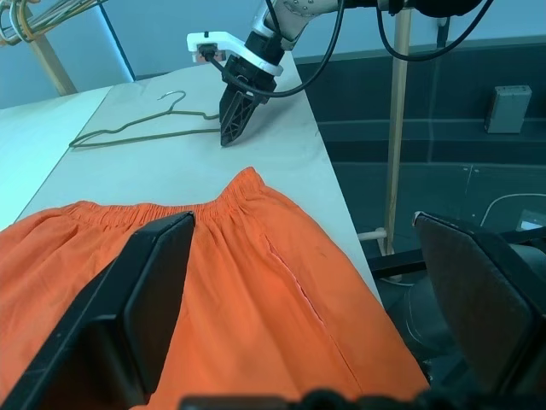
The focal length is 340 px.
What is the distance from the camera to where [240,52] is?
15.49 inches

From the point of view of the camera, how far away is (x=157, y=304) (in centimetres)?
7.4

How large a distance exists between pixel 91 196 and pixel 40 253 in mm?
108

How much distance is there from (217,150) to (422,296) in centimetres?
30.7

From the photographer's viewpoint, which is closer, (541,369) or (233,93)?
(541,369)

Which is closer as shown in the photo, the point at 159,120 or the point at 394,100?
the point at 159,120

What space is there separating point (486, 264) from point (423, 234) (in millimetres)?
30

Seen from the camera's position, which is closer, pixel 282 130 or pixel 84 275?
pixel 84 275

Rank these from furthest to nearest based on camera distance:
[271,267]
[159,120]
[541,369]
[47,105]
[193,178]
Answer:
[47,105]
[159,120]
[193,178]
[271,267]
[541,369]

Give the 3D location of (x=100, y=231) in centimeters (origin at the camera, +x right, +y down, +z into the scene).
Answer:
(-16.1, 2.2, 31.9)

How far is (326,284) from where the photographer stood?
0.713ft

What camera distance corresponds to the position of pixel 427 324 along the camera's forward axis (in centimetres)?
38.9

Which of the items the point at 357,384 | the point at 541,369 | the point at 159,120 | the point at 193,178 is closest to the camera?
the point at 541,369

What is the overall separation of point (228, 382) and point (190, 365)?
2.9 centimetres

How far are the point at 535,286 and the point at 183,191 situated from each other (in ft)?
1.121

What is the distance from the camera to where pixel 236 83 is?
39.4 centimetres

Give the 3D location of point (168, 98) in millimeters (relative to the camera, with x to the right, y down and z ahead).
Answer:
(-178, -192, 588)

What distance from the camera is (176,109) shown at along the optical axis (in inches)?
21.38

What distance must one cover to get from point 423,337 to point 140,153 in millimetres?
432

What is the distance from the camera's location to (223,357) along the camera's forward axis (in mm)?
206

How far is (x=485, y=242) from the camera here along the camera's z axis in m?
0.076

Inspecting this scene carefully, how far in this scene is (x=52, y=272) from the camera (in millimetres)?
286

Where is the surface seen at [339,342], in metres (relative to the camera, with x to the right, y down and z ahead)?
(0.040, 0.077, 0.193)
